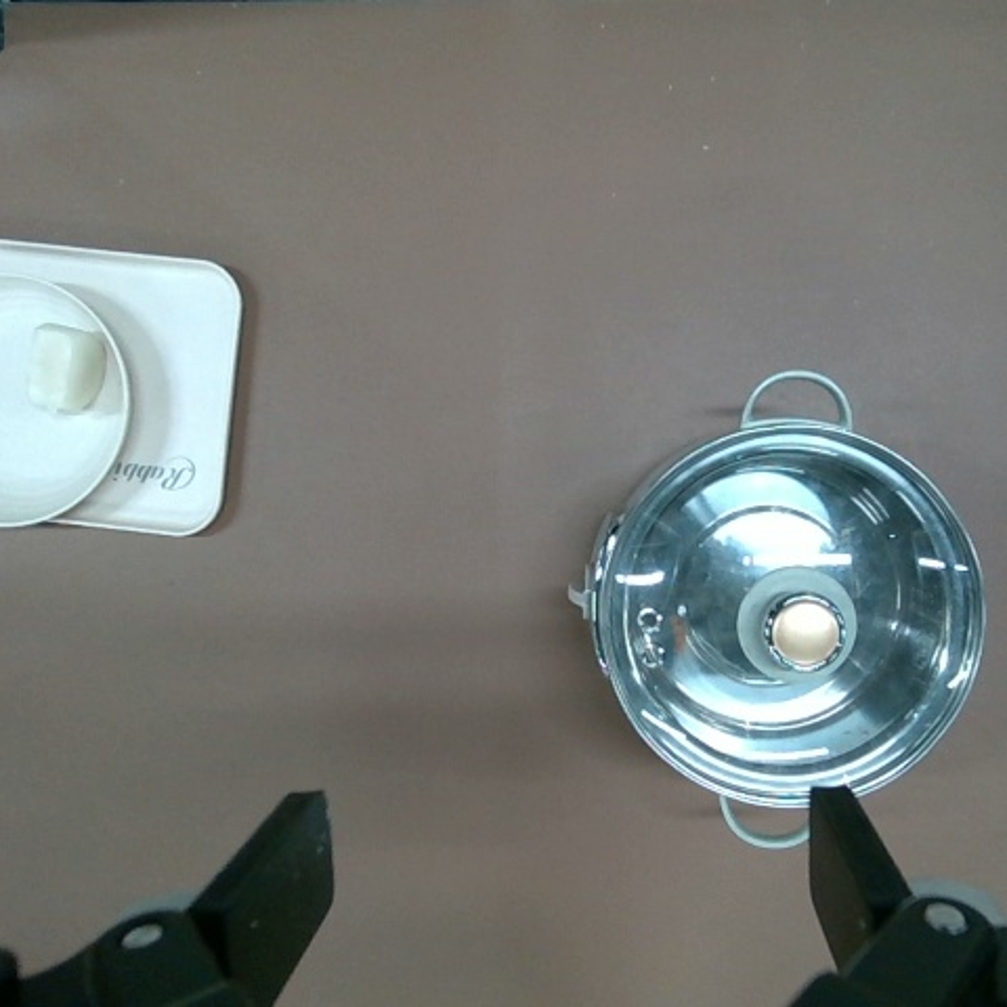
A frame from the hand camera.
1. Assess: is the bun near column 68, row 370 too wide for a finger spread of 5 inches? Yes or no?
No
2. The tray near column 179, row 401 is fixed in place; which horizontal direction should the plate near column 3, row 433 be shifted to reach it?
Right
3. Left or right: in which direction does the bun near column 68, row 370 need to move to be horizontally centred, with the camera kept still?
Right
